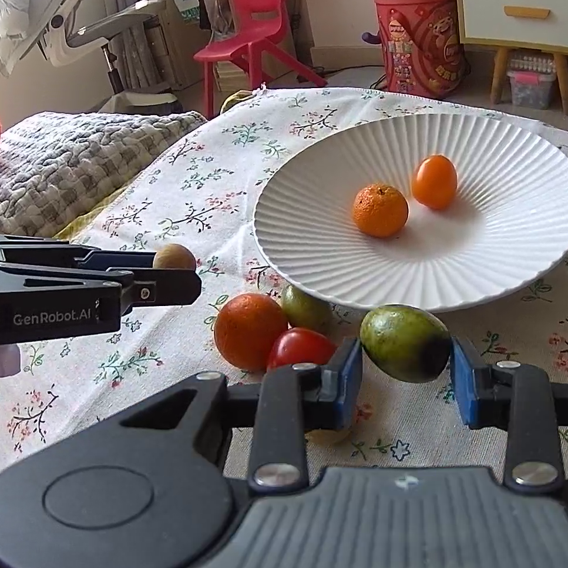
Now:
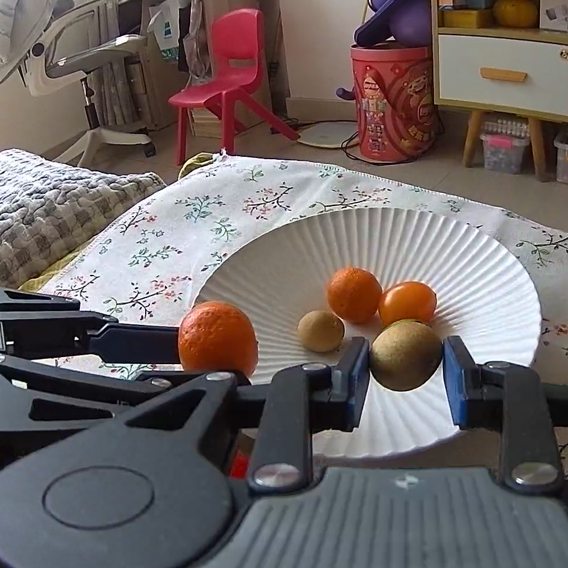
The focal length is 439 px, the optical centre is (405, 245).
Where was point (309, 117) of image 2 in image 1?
[335, 65]
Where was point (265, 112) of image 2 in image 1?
[292, 61]
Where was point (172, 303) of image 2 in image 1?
[229, 214]
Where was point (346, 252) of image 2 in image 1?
[397, 154]
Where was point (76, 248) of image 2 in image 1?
[123, 184]
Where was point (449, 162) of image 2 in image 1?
[478, 100]
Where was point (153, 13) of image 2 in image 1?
out of view
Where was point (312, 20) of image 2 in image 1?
out of view
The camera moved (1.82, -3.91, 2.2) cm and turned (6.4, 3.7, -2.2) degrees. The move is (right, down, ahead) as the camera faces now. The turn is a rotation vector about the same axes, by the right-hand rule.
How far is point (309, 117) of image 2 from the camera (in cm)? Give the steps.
Same point in image 1: (335, 65)
Lens distortion: too large to triangulate
Estimated depth ~ 170.4 cm
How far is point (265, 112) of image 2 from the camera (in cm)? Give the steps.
Same point in image 1: (292, 61)
Lens distortion: too large to triangulate
Estimated depth ~ 134.0 cm
